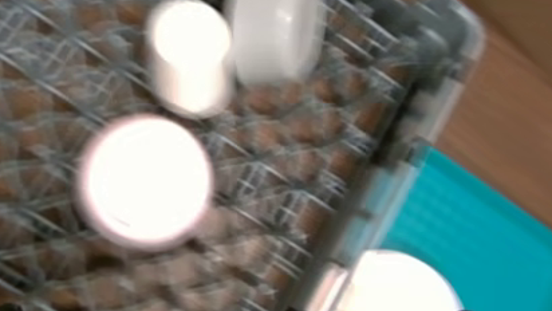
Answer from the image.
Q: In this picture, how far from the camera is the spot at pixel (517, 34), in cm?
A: 57.2cm
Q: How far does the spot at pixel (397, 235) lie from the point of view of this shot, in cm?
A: 49.8cm
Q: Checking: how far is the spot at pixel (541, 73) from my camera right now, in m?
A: 0.595m
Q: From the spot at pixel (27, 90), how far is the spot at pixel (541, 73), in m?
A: 0.611m
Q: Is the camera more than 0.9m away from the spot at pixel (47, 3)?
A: No
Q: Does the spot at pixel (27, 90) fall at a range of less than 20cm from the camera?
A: No
